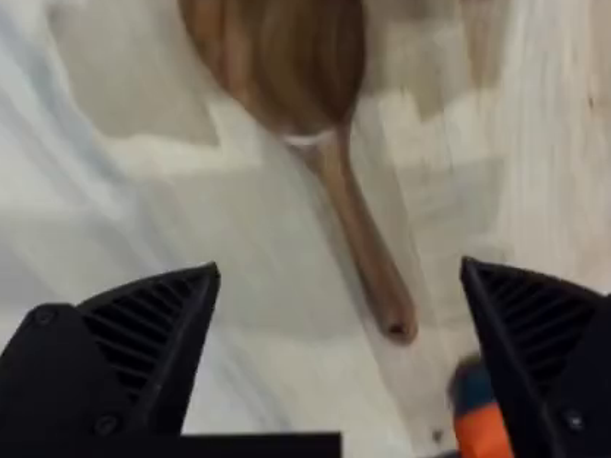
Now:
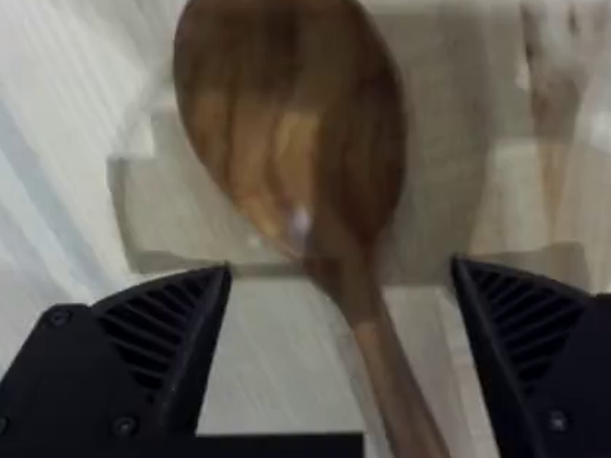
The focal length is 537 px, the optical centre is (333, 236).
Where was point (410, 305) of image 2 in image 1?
[372, 166]
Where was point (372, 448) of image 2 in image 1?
[348, 295]
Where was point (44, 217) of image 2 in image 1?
[56, 125]
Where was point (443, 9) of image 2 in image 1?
out of view
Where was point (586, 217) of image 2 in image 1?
[503, 84]
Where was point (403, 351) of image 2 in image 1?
[368, 211]
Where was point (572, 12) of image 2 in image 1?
out of view
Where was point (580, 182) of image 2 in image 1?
[497, 56]
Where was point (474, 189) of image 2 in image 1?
[416, 69]
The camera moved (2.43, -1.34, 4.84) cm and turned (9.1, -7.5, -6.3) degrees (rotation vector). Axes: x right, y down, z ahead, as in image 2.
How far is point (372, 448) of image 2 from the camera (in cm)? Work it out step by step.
In image 1: (348, 295)
Lens distortion: small
With the camera's turn undone = (348, 295) rotated by (-9.1, 7.5, 6.3) degrees = (409, 390)
Disparity in y = 390 - 448 = -58 px
Pixels from centre = 390 - 236 = 154 px
Depth = (focal length × move down - pixels from centre × move ahead) / disparity = (537 × (-1.34) - 154 × 4.84) / (-58) = (-719.58 - 745.36) / (-58) = -1464.94 / (-58) = 25.3 cm
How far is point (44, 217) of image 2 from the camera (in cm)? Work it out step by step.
In image 1: (56, 125)
Lens distortion: small
With the camera's turn undone = (56, 125) rotated by (-9.1, 7.5, 6.3) degrees = (153, 192)
Disparity in x = 153 - 44 = 109 px
Pixels from centre = 153 - 333 = -180 px
Depth = (focal length × move right - pixels from centre × move ahead) / disparity = (537 × 2.43 - (-180) × 4.84) / 109 = (1304.91 - (-871.2)) / 109 = 2176.11 / 109 = 20.0 cm
